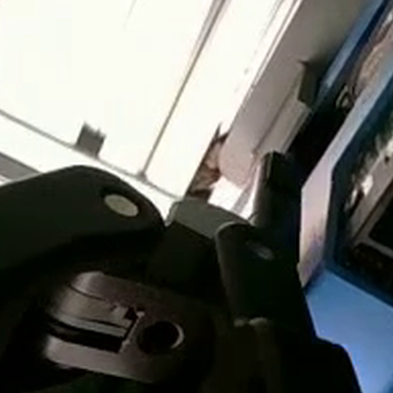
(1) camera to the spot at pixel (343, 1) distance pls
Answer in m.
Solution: approximately 0.245 metres
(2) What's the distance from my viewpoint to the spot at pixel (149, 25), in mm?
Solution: approximately 264 millimetres
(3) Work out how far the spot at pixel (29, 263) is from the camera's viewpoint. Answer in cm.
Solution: approximately 9.4 centimetres
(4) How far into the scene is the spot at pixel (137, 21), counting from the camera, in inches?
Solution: approximately 10.4 inches
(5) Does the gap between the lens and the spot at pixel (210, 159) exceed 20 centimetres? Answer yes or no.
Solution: yes
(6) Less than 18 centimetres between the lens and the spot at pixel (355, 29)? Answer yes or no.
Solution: no
